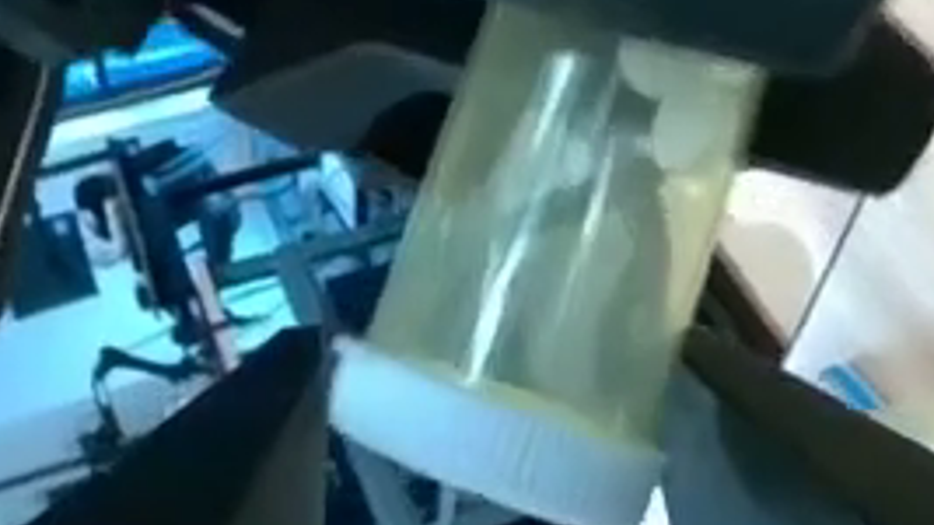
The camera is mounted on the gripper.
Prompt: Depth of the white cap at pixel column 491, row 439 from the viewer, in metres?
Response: Somewhere near 0.094 metres.

